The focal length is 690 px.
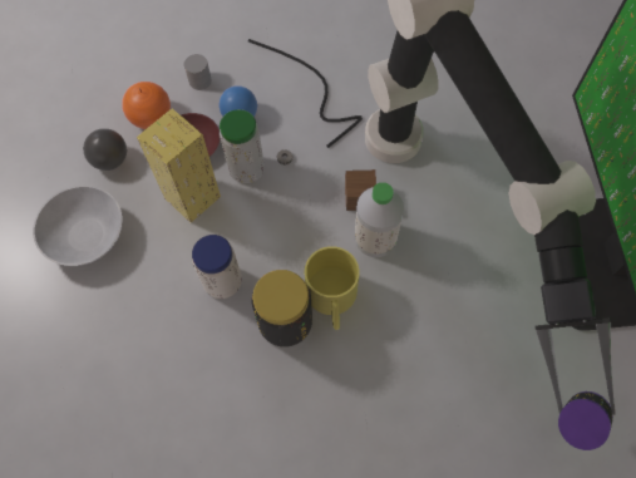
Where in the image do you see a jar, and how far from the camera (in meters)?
(282, 308), 0.961 meters

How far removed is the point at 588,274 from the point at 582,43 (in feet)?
1.562

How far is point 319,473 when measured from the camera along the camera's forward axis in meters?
0.987

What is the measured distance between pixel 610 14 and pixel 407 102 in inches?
22.02

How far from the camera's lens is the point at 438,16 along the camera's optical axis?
840 millimetres

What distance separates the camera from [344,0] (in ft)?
4.420

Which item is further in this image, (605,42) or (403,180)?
(403,180)

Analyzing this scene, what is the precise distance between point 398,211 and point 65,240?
548mm

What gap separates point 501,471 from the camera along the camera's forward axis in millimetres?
986

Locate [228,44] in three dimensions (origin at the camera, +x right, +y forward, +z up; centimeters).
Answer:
(-16.9, 130.6, 36.9)

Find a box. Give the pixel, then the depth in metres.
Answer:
(180, 164), 1.004 metres

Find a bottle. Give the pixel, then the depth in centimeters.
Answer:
[586, 420], 82.2 centimeters

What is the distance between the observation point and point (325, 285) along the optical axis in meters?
1.100

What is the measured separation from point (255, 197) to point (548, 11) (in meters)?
0.685

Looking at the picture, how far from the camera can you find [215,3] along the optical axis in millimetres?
1348

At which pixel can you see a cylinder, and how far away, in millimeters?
[197,72], 1216 millimeters

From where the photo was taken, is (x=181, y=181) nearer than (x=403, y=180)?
Yes

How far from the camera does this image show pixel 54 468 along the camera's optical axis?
3.261 ft

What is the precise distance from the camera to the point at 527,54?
1.288m

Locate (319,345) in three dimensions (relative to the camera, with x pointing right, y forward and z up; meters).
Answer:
(0.002, 1.064, -0.164)
